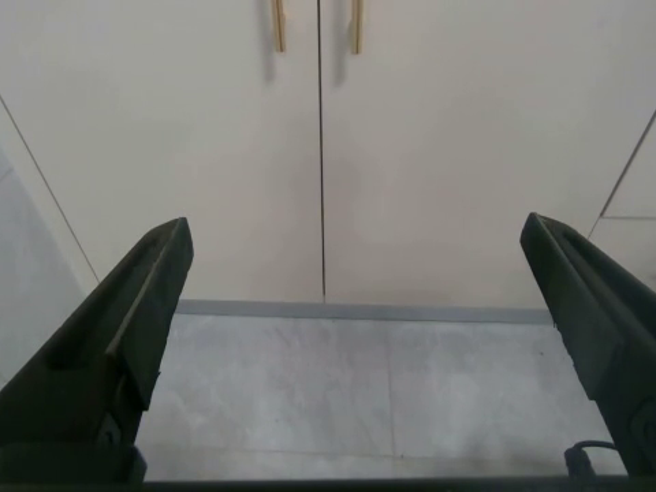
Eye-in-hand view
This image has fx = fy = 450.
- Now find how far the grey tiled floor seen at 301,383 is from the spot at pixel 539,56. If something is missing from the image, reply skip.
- 0.597 m
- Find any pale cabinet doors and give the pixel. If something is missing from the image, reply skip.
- 328,151
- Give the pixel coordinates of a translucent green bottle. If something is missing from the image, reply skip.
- skip
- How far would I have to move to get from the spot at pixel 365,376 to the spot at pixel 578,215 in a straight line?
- 0.426 m
